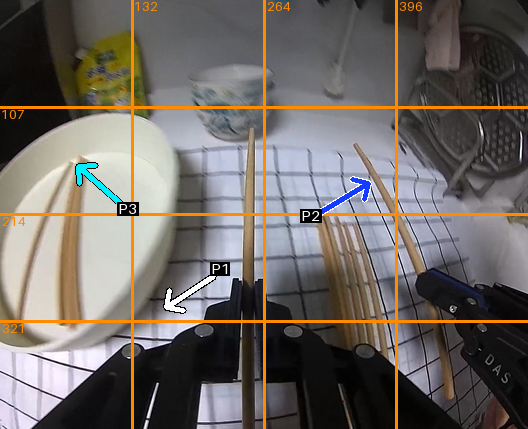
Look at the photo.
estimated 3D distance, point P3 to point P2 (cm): 41.3
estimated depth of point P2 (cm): 32.0
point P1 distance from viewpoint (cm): 18.9
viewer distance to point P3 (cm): 24.0
